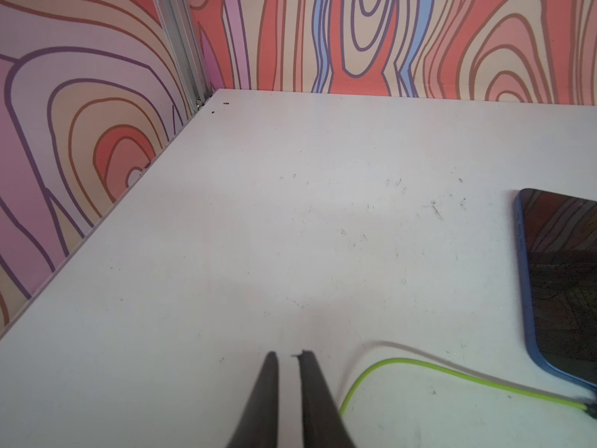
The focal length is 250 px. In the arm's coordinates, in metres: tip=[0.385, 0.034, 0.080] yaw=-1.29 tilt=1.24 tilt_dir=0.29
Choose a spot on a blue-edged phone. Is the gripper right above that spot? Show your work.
Blue-edged phone: pixel (589, 283)
Spot straight below the gripper: (292, 407)
Gap right in the image: about 0.201 m
Gap up in the image: about 0.061 m
Image right, in the arm's axes = (cos(yaw), sin(yaw)) = (cos(-1.29), sin(-1.29)) = (0.277, -0.961)
Image up, in the arm's axes = (-sin(yaw), cos(yaw)) = (0.961, 0.277)
Move = gap right * image right + gap up * image up = 0.201 * (0.277, -0.961) + 0.061 * (0.961, 0.277) = (0.114, -0.176) m
Goal = tip + move = (0.385, 0.034) + (0.114, -0.176) = (0.499, -0.142) m
Length of the move = sqrt(0.114^2 + (-0.176)^2) = 0.210 m
Lined up (within 0.02 m)? 0.210 >= 0.02, so no
